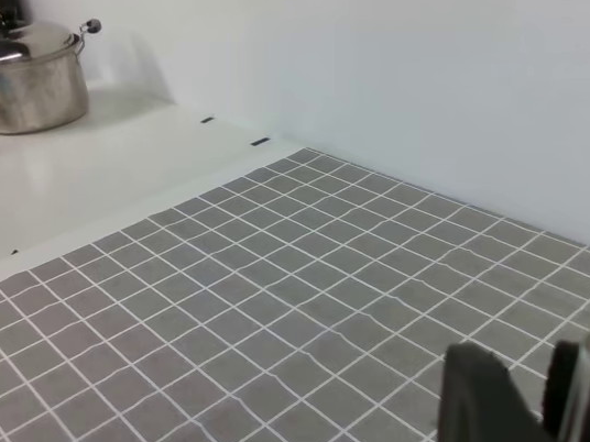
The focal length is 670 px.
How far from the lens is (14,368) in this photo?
596 millimetres

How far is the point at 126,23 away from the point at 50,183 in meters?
0.443

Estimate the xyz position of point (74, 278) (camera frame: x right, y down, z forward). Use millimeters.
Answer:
(-242, 63, 724)

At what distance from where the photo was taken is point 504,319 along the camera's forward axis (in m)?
0.617

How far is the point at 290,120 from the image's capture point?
3.323 feet

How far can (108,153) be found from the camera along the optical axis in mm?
1051

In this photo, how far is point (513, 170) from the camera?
0.754 m

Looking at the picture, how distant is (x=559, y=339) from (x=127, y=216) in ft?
1.733

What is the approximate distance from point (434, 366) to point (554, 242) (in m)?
0.247

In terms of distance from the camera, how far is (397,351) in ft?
1.922

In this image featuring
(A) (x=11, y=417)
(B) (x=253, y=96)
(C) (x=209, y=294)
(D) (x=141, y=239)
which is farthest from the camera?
(B) (x=253, y=96)

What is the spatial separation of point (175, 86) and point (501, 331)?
32.18 inches

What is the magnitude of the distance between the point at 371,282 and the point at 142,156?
495mm

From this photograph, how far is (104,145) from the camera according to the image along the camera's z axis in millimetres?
1082

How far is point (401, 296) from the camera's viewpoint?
657 mm

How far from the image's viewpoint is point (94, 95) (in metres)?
1.326

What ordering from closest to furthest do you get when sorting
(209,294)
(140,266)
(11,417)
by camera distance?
1. (11,417)
2. (209,294)
3. (140,266)

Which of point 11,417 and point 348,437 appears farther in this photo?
point 11,417

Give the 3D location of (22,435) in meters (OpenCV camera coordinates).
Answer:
(-0.217, 0.172, 0.522)

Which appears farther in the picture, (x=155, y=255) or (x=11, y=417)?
(x=155, y=255)

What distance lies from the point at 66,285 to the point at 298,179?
342 millimetres

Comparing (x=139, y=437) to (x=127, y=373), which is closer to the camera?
(x=139, y=437)

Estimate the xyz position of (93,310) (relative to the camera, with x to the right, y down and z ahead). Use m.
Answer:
(-0.204, 0.091, 0.668)
